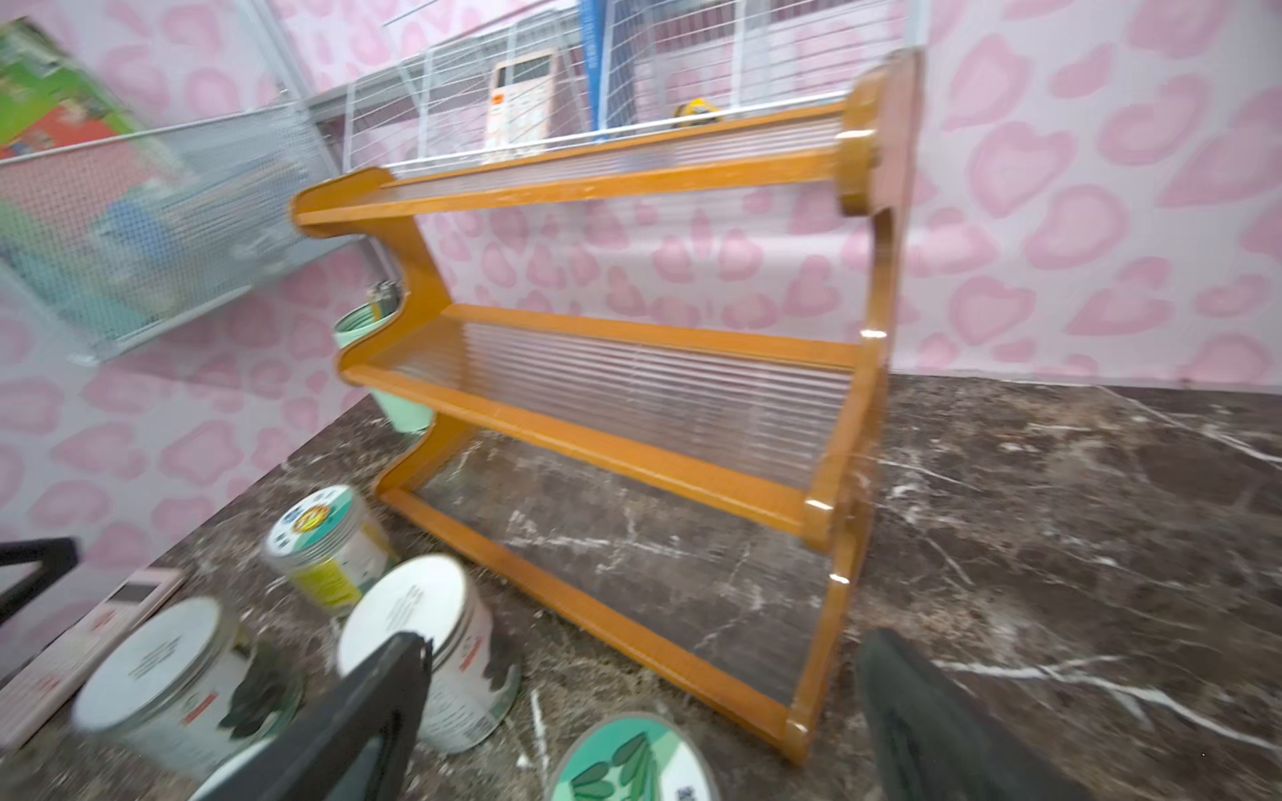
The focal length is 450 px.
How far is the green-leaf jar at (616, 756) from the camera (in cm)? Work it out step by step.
Real span ≈ 6.8 cm
Opposite edges: (563, 756), (702, 756)
Apparent span = 702 − 563 = 139 px
Depth = focal length × real span / apparent span = 450 × 6.8 / 139 = 22.0 cm
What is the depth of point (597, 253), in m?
0.649
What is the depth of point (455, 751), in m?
0.318
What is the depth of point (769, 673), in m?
0.308
